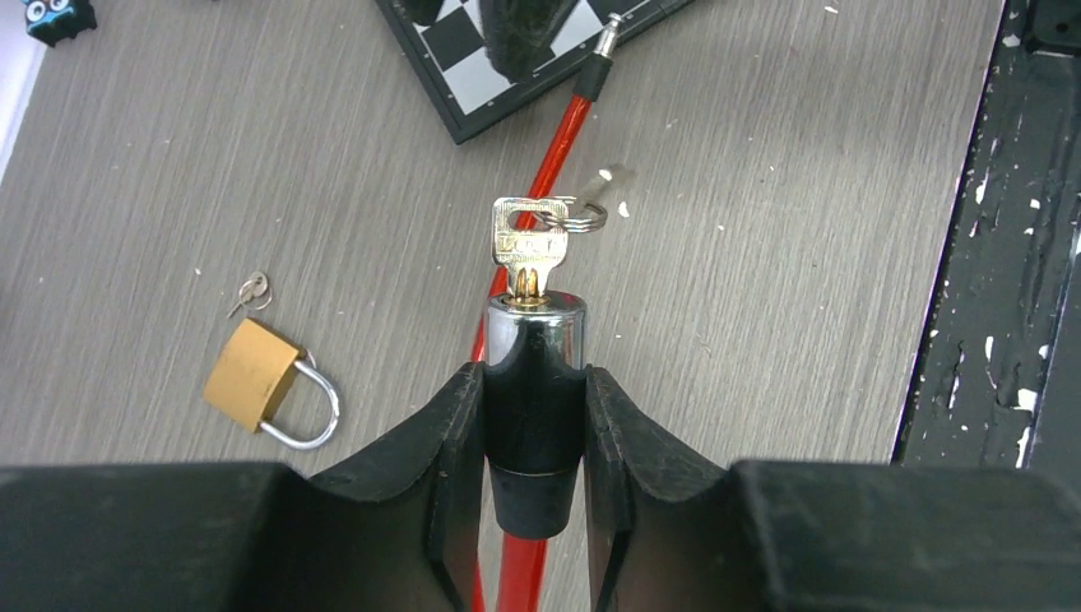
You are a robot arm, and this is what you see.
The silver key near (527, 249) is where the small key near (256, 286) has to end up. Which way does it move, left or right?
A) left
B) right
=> B
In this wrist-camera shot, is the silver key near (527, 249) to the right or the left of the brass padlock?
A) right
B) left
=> A
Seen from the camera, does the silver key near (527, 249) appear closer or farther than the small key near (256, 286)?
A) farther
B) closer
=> B
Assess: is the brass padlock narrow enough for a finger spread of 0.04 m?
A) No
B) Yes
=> A
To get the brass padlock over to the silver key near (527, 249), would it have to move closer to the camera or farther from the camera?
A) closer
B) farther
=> A
